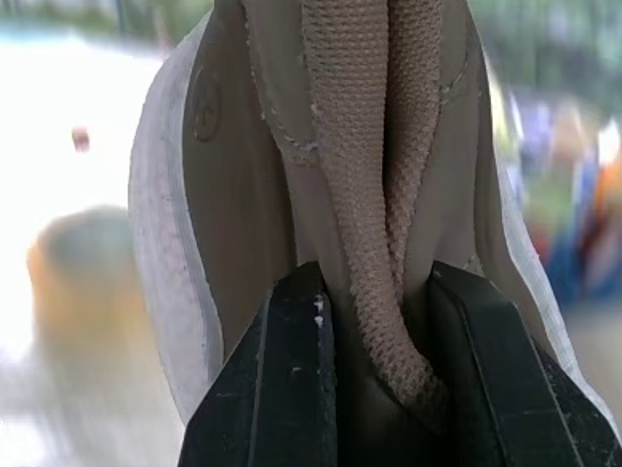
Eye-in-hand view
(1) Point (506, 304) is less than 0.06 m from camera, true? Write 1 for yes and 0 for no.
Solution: 0
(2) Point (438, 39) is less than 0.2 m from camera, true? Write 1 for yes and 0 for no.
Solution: 1
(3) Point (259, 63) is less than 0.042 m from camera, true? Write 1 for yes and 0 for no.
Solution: 0
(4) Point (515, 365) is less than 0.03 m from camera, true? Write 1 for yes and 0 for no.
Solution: 0
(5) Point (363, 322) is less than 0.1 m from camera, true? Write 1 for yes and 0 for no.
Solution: 1
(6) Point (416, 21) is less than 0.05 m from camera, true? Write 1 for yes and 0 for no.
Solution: 0
